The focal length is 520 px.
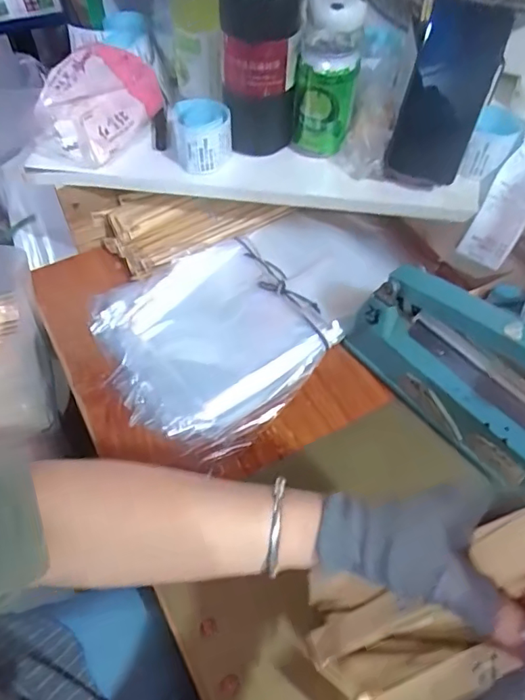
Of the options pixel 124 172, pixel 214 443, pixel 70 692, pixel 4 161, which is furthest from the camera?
pixel 4 161

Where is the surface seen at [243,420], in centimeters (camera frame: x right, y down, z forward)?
(-2.0, 7.5, 54.5)

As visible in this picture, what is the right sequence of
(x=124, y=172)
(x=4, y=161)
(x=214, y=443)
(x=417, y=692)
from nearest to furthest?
(x=417, y=692) → (x=214, y=443) → (x=124, y=172) → (x=4, y=161)

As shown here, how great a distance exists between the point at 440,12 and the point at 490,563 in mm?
519

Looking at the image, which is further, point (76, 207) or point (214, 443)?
point (76, 207)

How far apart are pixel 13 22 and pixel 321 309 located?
1.158 m

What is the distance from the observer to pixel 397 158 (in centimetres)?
57.7

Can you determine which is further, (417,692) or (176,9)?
(176,9)

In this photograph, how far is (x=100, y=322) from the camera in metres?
0.611

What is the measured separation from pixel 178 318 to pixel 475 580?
435 millimetres

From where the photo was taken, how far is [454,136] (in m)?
0.542

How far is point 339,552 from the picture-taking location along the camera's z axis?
11.89 inches

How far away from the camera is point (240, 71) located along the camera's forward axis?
1.746 ft

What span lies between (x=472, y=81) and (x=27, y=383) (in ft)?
1.860

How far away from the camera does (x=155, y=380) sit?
56.6cm

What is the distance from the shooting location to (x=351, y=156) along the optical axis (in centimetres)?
59.7

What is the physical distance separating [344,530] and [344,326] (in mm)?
337

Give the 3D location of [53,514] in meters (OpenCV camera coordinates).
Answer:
(-0.124, 0.098, 0.304)

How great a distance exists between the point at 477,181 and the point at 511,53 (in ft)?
0.621

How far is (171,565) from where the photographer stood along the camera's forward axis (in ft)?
1.042

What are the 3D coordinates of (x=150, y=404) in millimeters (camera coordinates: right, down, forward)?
(-120, 59, 553)

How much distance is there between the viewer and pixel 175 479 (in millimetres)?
325

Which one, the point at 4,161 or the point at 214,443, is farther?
the point at 4,161
